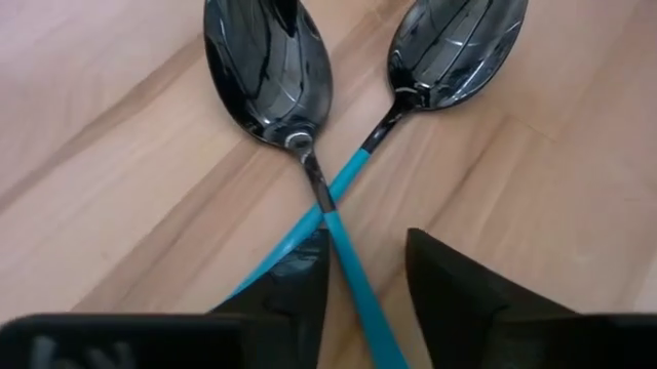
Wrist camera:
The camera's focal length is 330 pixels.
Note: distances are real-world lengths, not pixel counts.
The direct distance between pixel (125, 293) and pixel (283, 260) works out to 5.1 centimeters.
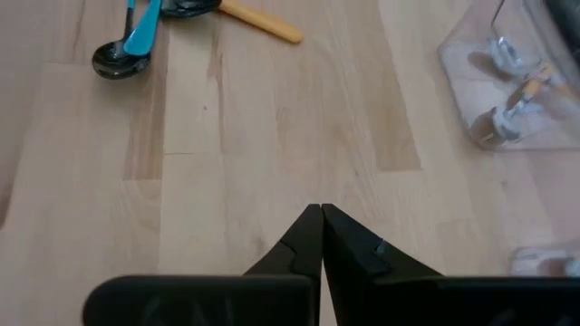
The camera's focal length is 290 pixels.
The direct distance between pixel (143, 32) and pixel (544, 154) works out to 43.7 centimeters.
